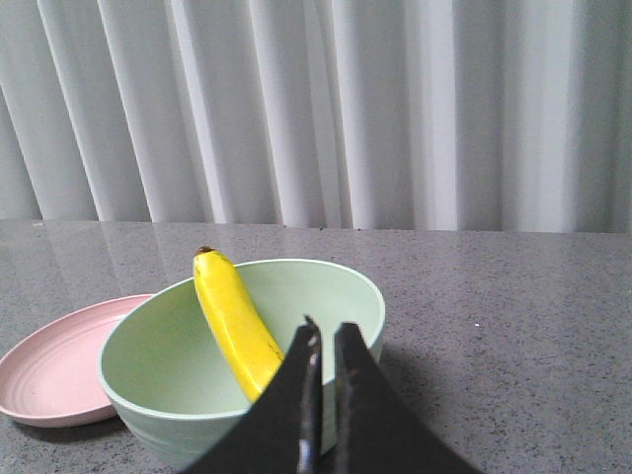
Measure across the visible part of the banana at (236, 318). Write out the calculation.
Physical size ~ 3.8 cm
Endpoints: (212, 332), (255, 308)
Apparent size = sqrt((255 - 212)**2 + (332 - 308)**2) = 49 px
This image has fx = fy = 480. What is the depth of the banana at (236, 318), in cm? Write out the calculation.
Distance = focal length * physical size / apparent size = 480 * 3.8 / 49 = 37.2 cm
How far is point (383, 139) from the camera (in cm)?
70.8
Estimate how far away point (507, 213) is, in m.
0.692
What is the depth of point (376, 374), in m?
0.088
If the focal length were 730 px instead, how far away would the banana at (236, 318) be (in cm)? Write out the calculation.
Distance = focal length * physical size / apparent size = 730 * 3.8 / 49 = 56.6 cm
